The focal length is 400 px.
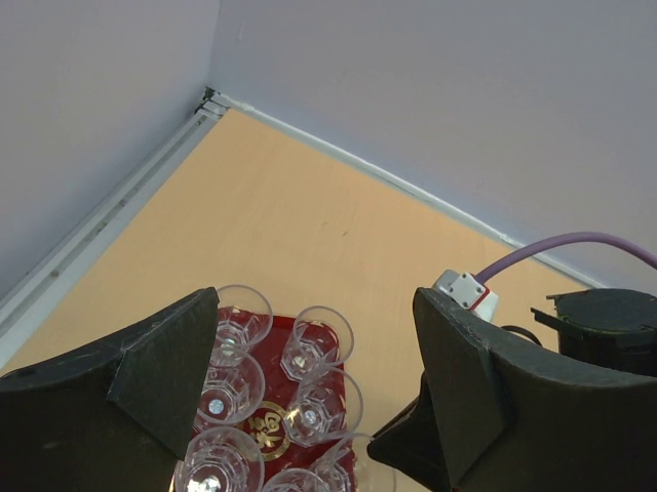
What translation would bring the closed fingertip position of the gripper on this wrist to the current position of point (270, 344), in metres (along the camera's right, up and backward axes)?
(-0.061, -0.086, -0.290)

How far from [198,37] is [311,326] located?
44.8cm

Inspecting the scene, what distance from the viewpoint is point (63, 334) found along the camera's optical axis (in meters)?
0.369

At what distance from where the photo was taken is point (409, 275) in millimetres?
595

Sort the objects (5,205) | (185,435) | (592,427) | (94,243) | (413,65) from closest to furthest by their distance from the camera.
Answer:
(592,427)
(185,435)
(5,205)
(94,243)
(413,65)

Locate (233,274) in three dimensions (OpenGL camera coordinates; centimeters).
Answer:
(-11.7, -2.7, -48.0)

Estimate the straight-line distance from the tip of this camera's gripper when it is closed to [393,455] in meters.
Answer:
0.218

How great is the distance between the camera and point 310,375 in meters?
0.424

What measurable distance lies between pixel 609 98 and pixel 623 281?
0.399 metres

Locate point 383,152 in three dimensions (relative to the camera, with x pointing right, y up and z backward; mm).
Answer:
(92, 177, -711)

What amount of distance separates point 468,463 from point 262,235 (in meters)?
0.463

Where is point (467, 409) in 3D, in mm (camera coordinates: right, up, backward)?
(32, -37, -93)

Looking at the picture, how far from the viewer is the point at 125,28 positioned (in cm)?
40.4

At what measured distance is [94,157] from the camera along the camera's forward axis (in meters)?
0.455

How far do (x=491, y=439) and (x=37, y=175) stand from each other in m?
0.443

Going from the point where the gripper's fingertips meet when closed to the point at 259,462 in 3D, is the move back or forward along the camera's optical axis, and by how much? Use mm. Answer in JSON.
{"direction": "forward", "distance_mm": 208}

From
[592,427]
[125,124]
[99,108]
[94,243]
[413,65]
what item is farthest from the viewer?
[413,65]

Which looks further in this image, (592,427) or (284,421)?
(284,421)

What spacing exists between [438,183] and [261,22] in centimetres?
39.7

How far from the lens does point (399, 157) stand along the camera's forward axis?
0.710m

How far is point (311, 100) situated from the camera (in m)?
0.675

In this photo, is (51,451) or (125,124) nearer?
(51,451)

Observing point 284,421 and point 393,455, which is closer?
point 393,455

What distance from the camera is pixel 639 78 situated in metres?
0.539

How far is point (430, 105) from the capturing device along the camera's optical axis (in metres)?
0.632

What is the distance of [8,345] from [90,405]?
0.389 meters

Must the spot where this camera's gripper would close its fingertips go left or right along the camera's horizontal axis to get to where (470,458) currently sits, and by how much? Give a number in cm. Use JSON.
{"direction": "right", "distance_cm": 3.8}
